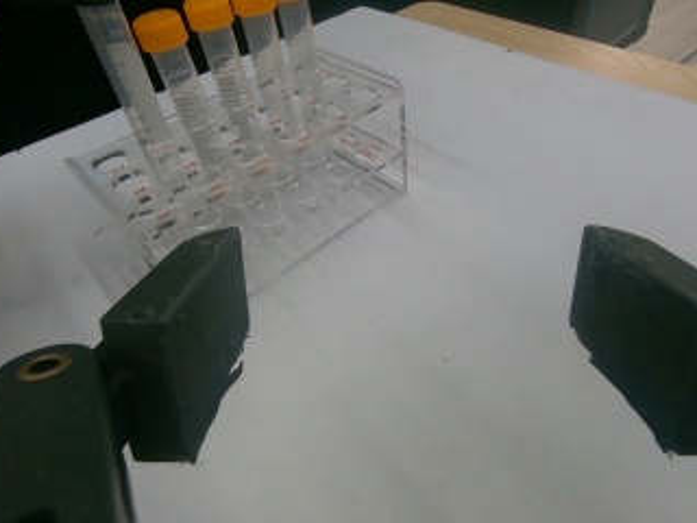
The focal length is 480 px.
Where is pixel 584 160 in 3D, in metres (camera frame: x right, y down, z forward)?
(0.154, -0.066, 0.299)

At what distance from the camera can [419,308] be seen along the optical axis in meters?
0.23

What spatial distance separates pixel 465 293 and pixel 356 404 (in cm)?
7.9

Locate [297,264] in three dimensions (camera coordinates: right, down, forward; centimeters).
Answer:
(-2.8, 0.2, 26.6)

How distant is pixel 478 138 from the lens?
330 mm

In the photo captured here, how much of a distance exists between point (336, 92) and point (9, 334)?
0.21 meters

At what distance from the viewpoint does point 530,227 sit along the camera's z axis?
0.26 m

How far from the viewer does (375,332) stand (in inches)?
9.03

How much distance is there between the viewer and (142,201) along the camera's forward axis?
21.1 cm

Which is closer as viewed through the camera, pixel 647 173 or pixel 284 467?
pixel 284 467

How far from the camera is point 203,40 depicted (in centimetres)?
23.2

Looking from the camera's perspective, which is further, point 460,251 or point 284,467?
point 460,251

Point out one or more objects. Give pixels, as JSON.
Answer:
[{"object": "clear rack", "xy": [242, 186]}]

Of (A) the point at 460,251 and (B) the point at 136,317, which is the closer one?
(B) the point at 136,317

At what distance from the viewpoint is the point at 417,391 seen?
8.08 inches

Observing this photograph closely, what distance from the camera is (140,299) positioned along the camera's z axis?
2.92 inches

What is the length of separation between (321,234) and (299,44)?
10.6 cm

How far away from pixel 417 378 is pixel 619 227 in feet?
0.48
